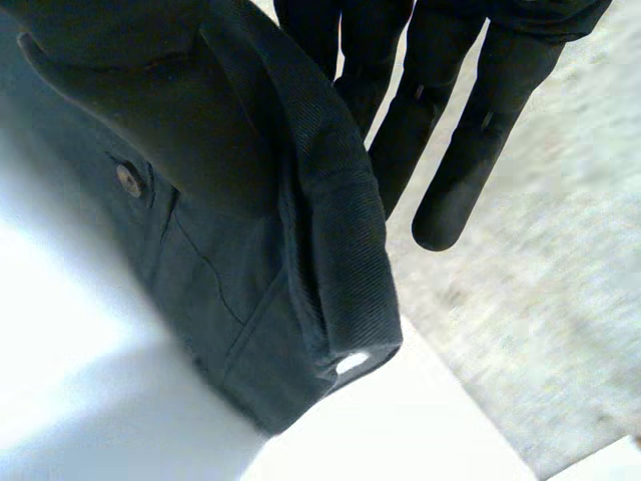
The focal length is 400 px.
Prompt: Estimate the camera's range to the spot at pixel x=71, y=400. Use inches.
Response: About 6.3in from the camera.

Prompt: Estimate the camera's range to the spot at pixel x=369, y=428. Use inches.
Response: About 11.6in from the camera.

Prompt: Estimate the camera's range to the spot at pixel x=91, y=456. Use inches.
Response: About 6.0in from the camera.

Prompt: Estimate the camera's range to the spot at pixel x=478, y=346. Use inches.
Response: About 19.5in from the camera.

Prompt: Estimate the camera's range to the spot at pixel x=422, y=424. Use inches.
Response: About 14.1in from the camera.

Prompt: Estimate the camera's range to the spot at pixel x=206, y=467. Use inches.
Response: About 7.1in from the camera.

